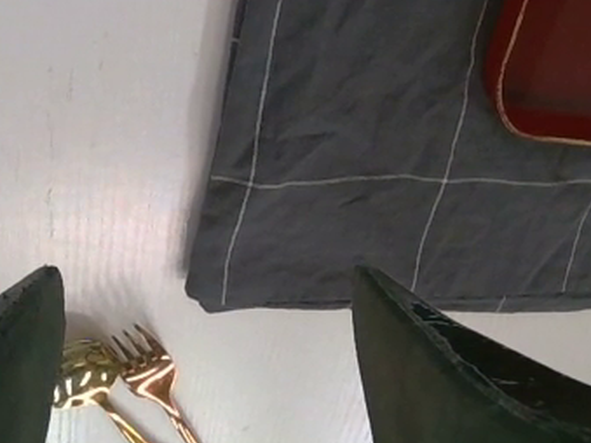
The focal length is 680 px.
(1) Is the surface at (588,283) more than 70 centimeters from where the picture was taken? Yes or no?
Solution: No
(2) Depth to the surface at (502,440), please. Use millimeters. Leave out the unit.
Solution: 76
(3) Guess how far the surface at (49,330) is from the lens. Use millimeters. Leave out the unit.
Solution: 130
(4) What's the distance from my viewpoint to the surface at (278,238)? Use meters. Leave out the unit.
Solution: 0.292
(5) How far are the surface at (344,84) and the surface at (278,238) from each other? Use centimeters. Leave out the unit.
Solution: 7.0
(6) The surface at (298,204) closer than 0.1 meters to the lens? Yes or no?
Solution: No
